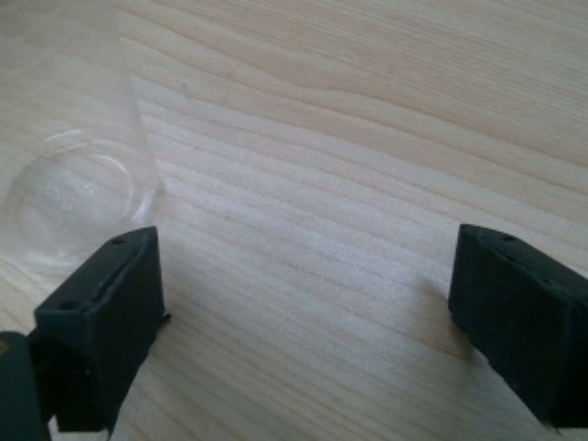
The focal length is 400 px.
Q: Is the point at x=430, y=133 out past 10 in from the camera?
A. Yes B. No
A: B
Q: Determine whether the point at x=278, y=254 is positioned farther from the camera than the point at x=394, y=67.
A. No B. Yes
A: A
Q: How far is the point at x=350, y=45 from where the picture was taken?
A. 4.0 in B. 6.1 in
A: B
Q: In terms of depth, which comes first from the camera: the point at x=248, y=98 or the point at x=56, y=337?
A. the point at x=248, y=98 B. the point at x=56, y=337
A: B
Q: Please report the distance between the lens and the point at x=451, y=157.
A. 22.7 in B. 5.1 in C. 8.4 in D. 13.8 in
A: B
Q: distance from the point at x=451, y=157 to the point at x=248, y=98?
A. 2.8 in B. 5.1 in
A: A
